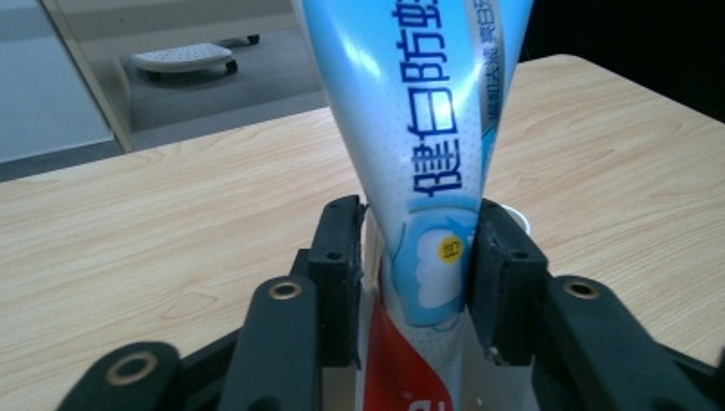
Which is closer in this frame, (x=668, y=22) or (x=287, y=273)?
(x=287, y=273)

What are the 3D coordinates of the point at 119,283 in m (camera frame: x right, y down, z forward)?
(-0.153, 0.050, 0.248)

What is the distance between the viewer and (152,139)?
1.412 m

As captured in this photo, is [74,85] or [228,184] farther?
[74,85]

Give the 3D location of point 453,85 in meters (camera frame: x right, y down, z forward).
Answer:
(0.018, -0.024, 0.079)

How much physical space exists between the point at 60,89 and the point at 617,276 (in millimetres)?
1434

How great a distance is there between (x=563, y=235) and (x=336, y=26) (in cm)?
25.2

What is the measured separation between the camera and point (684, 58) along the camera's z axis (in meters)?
0.894

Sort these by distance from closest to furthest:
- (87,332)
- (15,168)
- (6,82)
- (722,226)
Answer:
(87,332), (722,226), (6,82), (15,168)

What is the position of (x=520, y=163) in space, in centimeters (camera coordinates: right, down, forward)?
(13.6, -3.7, 33.5)

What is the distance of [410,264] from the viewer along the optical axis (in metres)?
0.084

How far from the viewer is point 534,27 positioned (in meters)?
1.337

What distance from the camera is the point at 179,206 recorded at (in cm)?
29.9

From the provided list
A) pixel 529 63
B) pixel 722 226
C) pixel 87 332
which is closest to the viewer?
pixel 87 332

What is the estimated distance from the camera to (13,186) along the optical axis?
31.8cm

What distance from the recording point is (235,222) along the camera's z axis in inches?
11.28

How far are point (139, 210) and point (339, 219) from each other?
25.9cm

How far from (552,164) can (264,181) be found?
0.243 meters

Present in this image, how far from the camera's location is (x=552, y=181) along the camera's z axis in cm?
31.7

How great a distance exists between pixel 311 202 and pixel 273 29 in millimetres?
1222

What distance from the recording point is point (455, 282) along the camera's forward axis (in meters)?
0.087

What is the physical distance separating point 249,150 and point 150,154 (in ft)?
0.285

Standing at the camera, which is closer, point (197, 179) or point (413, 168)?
point (413, 168)
